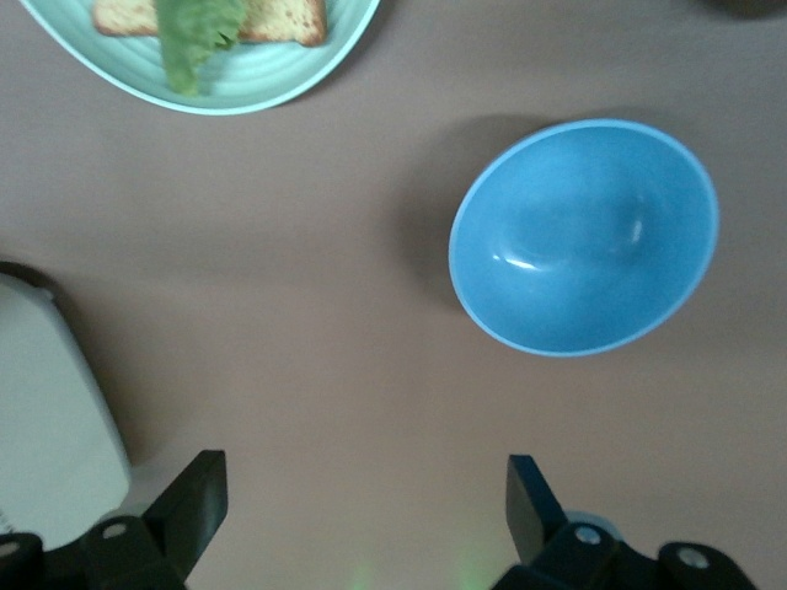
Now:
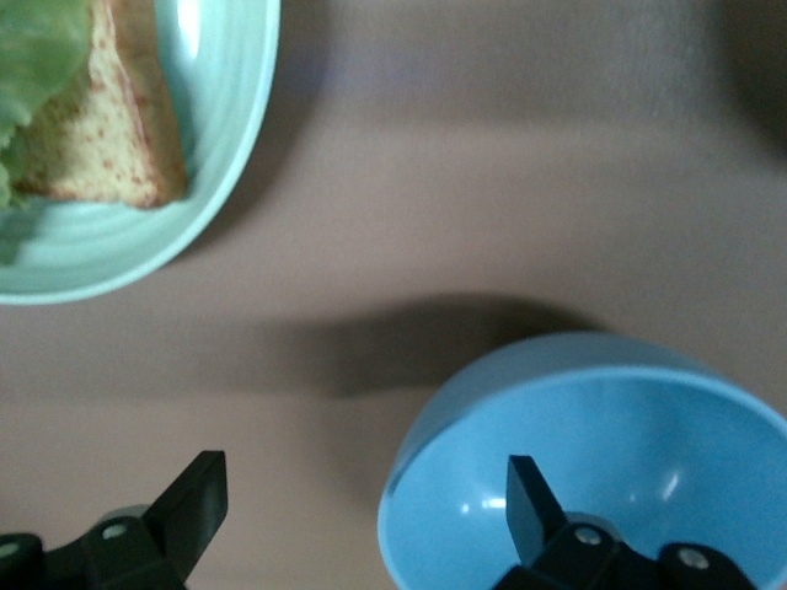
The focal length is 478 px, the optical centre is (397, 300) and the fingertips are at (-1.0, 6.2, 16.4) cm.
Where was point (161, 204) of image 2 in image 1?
[316, 43]
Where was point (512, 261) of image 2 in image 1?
[532, 87]
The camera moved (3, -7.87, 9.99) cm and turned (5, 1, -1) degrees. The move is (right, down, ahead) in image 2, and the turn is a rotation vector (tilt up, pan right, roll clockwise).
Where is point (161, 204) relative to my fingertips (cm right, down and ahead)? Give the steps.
In image 1: (316, 43)
Lens distortion: small
Corrected for the turn = (316, 43) rotated by (-5, -1, 1) degrees = (315, 92)
Disparity in x = 315 - 161 = 154 px
Pixels from centre = 315 - 397 = -82 px
Depth = (focal length * move right - pixels from centre * move ahead) / disparity = (478 * 3 - (-82) * 9.99) / 154 = (1434 - (-819.18)) / 154 = 2253.18 / 154 = 14.6 cm
Right of the camera = (x - centre x) * depth / focal length = (161 - 397) * 14.6 / 478 = -7.2 cm
Down from the camera = (y - centre y) * depth / focal length = (204 - 300) * 14.6 / 478 = -2.9 cm
Offset = (right, down, depth) - fingertips = (-7.2, -2.9, 14.6) - (-1.0, 6.2, 16.4) = (-6.2, -9.1, -1.8) cm
Between the fingers? no
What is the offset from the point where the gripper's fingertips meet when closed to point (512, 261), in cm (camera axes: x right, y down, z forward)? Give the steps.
In image 1: (532, 87)
Lens distortion: small
Corrected for the turn = (532, 87) rotated by (-5, -1, 1) degrees = (522, 138)
Disparity in y = 138 - 261 = -123 px
Pixels from centre = 138 - 300 = -162 px
Depth = (focal length * move down - pixels from centre * move ahead) / disparity = (478 * (-7.87) - (-162) * 9.99) / (-123) = (-3761.86 - (-1618.38)) / (-123) = -2143.48 / (-123) = 17.4 cm
Right of the camera = (x - centre x) * depth / focal length = (512 - 397) * 17.4 / 478 = 4.2 cm
Down from the camera = (y - centre y) * depth / focal length = (261 - 300) * 17.4 / 478 = -1.4 cm
Offset = (right, down, depth) - fingertips = (4.2, -1.4, 17.4) - (-1.0, 6.2, 16.4) = (5.2, -7.6, 1.0) cm
Between the fingers? no
